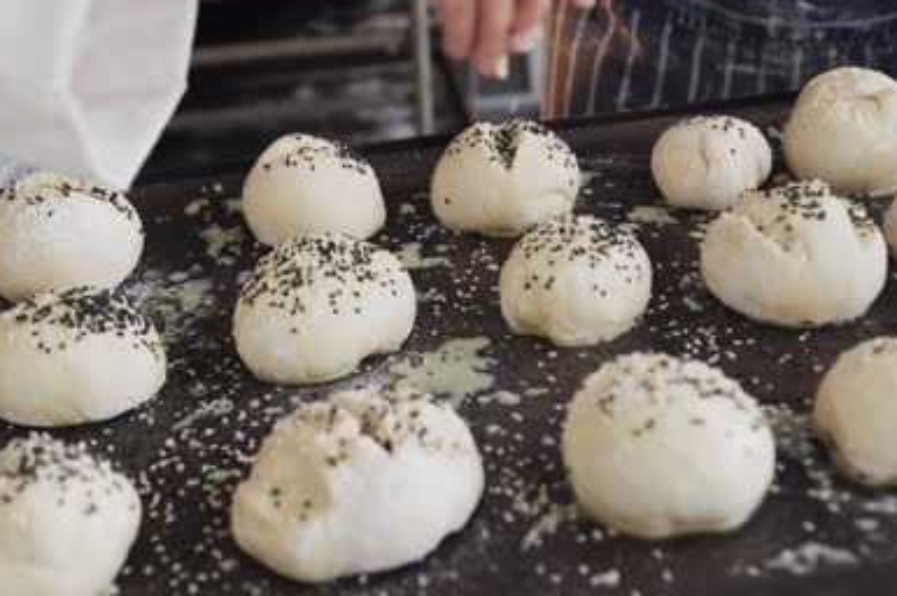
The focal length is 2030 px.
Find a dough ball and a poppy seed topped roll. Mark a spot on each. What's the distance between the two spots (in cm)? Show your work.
Dough ball: pixel (357, 485), depth ≈ 70.8 cm
Poppy seed topped roll: pixel (667, 448), depth ≈ 70.7 cm
Difference across the image ≈ 10.9 cm
Depth difference = 70.8 - 70.7 = 0.1 cm
Total distance = sqrt(difference across the image^2 + depth difference^2) = sqrt(10.9^2 + 0.1^2) = 10.9 cm
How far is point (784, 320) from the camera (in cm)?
82.5
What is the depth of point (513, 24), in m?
0.83
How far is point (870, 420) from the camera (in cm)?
72.3
